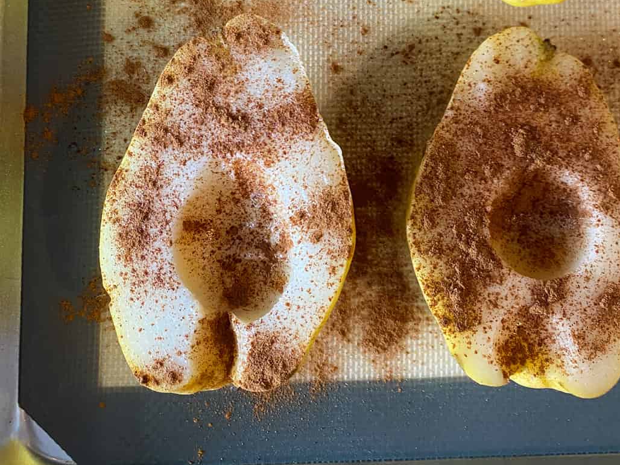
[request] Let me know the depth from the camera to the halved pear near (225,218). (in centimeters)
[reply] ~27.9 cm.
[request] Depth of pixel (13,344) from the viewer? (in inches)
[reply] ~11.5 in.
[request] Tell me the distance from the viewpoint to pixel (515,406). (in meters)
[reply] ~0.290 m.
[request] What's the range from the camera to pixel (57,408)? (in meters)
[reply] ~0.291 m.
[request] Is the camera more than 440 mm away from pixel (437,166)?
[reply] No.
